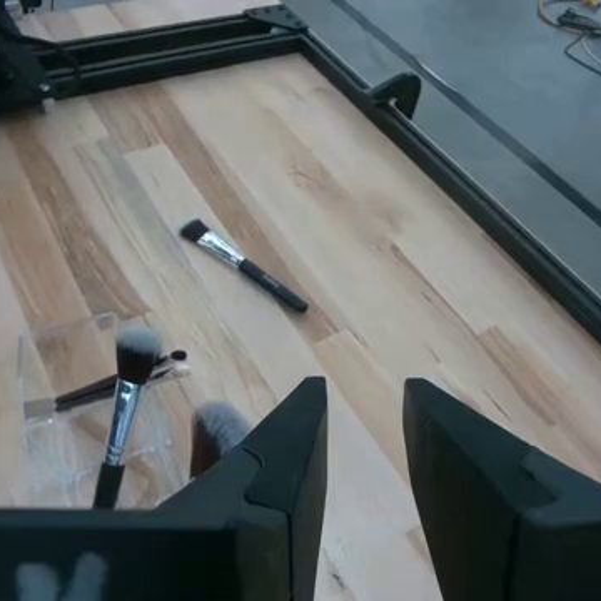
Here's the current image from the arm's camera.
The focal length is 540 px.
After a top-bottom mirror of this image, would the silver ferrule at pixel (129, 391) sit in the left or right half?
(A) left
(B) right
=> A
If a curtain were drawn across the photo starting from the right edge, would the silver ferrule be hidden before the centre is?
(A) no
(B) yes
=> A
